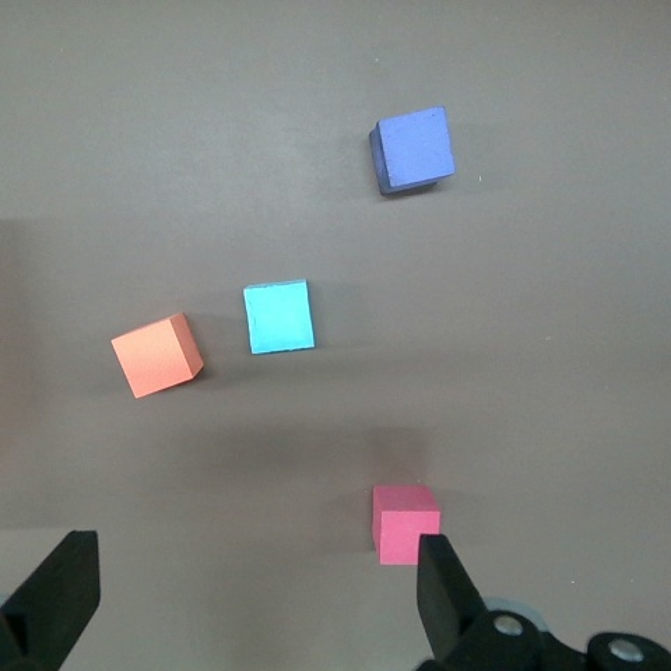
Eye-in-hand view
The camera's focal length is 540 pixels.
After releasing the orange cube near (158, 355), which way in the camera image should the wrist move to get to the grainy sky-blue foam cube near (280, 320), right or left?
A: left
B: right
B
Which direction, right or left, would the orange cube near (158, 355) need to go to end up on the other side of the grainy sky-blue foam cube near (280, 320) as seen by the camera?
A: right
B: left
A
